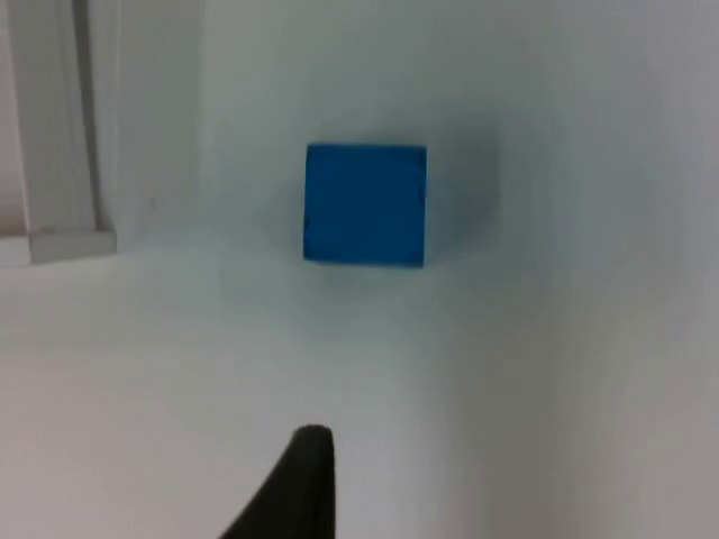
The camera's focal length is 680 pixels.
Question: Quick one: point [691, 503] nearer the lens than point [294, 521]?
Answer: no

Question: Tell me the distance from the viewpoint to the blue block near [365, 204]. I need it in millimeters. A rough figure will do.
Answer: The blue block near [365, 204] sits about 278mm away.

Question: What distance separates point [435, 247] from the camera (millimeters)? A rough figure will do.
Answer: Approximately 326mm.

Question: How far is point [393, 186] from me, looking through this camera (millimeters)? A rough figure will do.
Answer: Roughly 278mm from the viewpoint.

